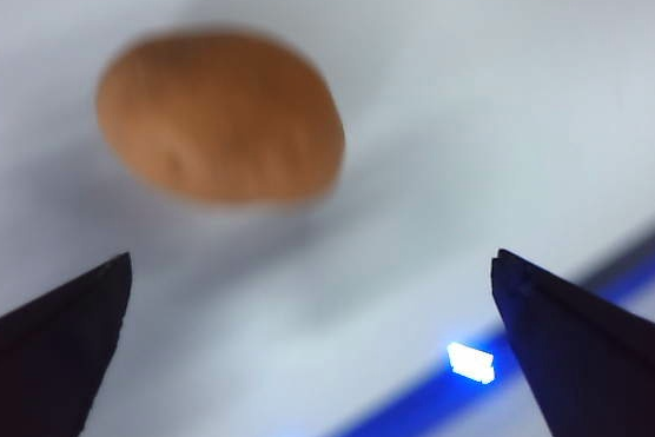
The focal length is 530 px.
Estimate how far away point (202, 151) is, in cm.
16.8
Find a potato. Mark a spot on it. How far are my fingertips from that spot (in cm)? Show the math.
Where the fingertips would meet: at (313, 270), depth ≈ 13.3 cm
Potato: at (220, 116), depth ≈ 16.8 cm
Ahead = object depth − fingertip depth = 16.8 − 13.3 = 3.5 cm
Right of the fingertips ≈ -2.9 cm
Down from the fingertips ≈ -4.1 cm
Distance = √(ahead² + right² + down²) = √(3.5² + (-2.9)² + (-4.1)²) = 6.1 cm
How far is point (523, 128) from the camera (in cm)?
26.2
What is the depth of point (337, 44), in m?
0.245
